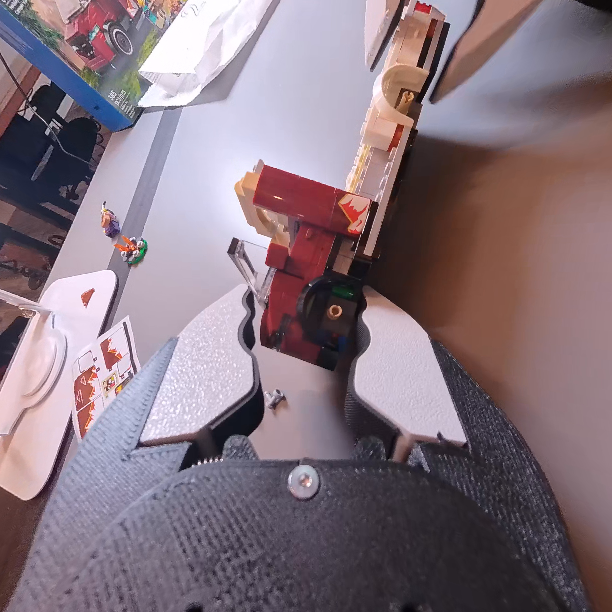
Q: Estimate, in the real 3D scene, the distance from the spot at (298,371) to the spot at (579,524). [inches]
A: 5.3
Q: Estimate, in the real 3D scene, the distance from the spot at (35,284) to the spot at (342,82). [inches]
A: 119.6
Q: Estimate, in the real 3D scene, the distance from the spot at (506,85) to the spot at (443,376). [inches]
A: 8.1
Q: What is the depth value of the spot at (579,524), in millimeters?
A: 97
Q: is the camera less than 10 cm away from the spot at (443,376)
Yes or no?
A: yes
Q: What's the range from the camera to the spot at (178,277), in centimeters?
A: 24.7
